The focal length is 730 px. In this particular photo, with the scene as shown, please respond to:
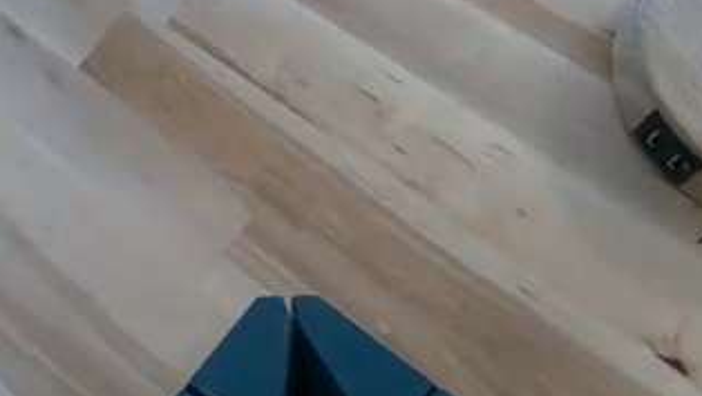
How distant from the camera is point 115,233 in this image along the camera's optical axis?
1.034 feet

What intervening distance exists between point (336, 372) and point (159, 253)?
9.74 inches

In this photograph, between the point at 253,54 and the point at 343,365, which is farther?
the point at 253,54

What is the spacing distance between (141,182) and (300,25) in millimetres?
106

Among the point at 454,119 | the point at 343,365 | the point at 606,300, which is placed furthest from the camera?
the point at 454,119

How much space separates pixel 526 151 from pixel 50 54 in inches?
9.03

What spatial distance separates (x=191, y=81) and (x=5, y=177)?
10.0cm

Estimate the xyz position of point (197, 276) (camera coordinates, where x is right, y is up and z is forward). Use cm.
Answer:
(-6.7, -3.4, 30.9)

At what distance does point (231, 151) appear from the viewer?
326mm

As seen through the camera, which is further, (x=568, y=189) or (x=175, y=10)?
(x=175, y=10)

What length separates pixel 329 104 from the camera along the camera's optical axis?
33.3 centimetres

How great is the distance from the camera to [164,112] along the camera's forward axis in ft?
1.089

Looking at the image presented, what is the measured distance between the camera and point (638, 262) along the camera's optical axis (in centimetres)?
31.1

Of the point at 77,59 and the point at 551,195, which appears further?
the point at 77,59

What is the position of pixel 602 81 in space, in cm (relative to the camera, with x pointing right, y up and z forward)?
(10.6, 5.0, 33.5)

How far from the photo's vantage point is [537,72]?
33.6cm

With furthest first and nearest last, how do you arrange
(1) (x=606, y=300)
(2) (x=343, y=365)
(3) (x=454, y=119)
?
(3) (x=454, y=119), (1) (x=606, y=300), (2) (x=343, y=365)

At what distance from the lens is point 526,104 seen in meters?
0.332

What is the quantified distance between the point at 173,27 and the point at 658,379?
258mm

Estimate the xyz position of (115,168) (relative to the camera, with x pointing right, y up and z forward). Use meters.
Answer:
(-0.110, 0.014, 0.324)

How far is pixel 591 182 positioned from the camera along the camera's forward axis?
12.66 inches

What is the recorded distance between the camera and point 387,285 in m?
0.309

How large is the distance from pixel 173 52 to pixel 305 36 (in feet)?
0.210
